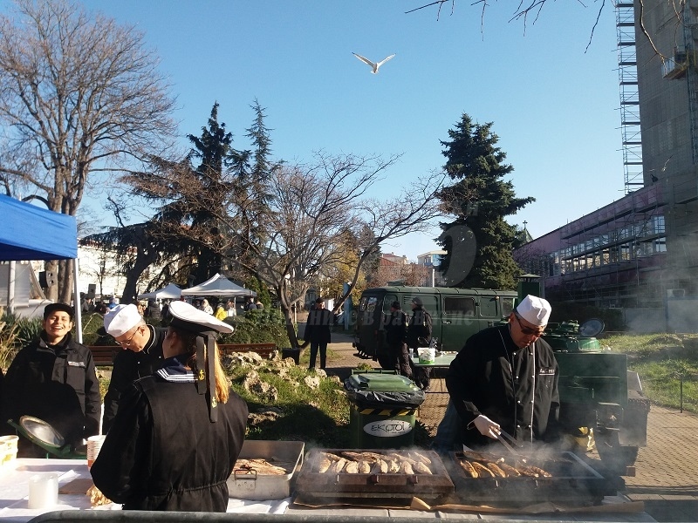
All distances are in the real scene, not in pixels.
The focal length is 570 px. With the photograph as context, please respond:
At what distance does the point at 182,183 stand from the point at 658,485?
12.0 m

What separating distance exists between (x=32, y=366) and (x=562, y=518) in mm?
3812

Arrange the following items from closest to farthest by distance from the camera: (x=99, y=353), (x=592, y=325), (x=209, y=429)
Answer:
(x=209, y=429) → (x=592, y=325) → (x=99, y=353)

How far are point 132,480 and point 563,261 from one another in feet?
155

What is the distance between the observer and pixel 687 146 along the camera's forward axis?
3631 centimetres

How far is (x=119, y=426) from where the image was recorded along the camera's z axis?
6.70 ft

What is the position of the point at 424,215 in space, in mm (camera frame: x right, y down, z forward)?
(1825, -1108, 13797)

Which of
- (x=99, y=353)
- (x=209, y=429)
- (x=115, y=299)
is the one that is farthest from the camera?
(x=115, y=299)

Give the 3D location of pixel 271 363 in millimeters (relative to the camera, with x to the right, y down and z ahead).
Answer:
(-1350, 1777, 9977)

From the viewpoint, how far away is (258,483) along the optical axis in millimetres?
2971

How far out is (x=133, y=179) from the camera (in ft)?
60.4

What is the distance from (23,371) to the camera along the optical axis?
4.34 metres

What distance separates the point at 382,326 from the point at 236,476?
36.4 feet

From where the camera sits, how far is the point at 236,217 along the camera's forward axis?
1376cm

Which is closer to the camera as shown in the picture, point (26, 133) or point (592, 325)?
point (592, 325)

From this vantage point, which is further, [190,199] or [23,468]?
[190,199]

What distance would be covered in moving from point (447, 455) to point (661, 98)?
4302 cm

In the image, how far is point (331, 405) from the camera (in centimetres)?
909

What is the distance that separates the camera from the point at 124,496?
2.10 meters

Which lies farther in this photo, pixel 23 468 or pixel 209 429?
pixel 23 468

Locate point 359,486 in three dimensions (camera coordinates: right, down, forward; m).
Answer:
(0.05, 1.17, 2.95)

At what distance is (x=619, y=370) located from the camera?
242 inches

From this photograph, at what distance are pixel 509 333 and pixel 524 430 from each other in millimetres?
642
